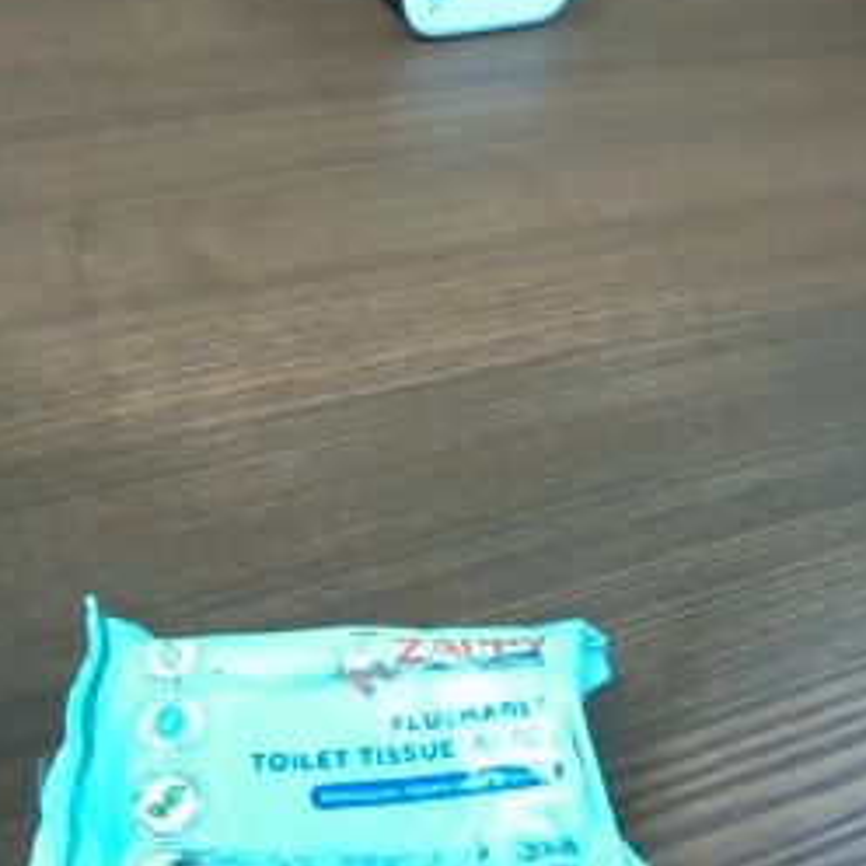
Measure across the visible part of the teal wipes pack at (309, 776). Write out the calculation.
Real size ≈ 10.8 cm
Edge pixels: (47, 776), (598, 776)
Size in pixels = 598 - 47 = 551 px
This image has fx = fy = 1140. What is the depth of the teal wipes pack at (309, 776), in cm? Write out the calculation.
Distance = focal length × real size / size in pixels = 1140 × 10.8 / 551 = 22.3 cm
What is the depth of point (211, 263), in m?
0.37
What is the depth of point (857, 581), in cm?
31.2
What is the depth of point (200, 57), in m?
0.46
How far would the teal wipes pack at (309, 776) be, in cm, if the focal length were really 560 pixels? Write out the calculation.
Distance = focal length × real size / size in pixels = 560 × 10.8 / 551 = 11.0 cm
